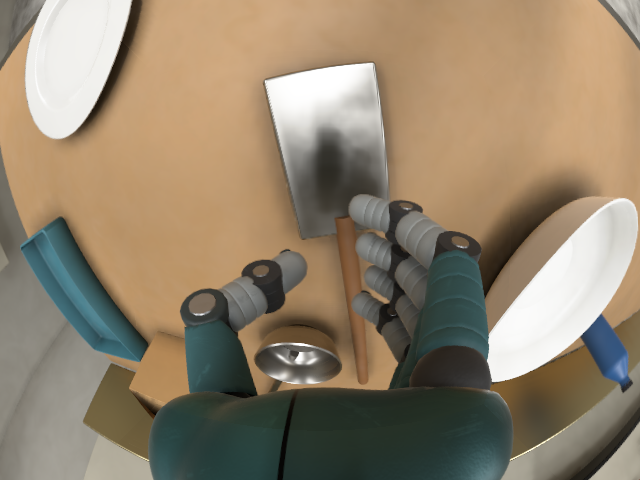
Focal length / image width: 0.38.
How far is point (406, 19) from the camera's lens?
5.27 inches

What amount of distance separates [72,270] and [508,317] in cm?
72.4

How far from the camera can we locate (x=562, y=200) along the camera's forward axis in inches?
8.14

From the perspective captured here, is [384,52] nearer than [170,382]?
Yes

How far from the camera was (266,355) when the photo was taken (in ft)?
1.057

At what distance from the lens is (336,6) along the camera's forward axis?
0.433 ft

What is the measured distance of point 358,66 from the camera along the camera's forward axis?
5.90 inches

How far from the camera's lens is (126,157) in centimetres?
19.9

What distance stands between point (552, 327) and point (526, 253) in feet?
0.970

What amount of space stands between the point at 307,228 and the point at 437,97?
0.170 m

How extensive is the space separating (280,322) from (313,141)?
0.243m

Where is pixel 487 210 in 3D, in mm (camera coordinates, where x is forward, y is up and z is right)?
(224, 33, 186)

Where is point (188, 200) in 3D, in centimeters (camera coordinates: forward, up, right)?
(22.8, 4.2, -13.9)

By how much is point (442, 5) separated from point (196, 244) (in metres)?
0.354

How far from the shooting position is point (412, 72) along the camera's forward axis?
0.160m

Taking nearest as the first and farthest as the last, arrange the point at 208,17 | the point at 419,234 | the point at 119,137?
the point at 419,234 < the point at 208,17 < the point at 119,137

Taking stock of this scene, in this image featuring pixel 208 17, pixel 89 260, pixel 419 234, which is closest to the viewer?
pixel 419 234

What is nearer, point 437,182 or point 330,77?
point 330,77

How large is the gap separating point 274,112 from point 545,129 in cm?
28.7

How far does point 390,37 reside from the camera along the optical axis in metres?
0.145

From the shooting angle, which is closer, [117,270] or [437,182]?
[437,182]

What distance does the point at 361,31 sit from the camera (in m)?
0.144

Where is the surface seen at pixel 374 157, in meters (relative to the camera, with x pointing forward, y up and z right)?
(0.189, 0.068, 0.045)
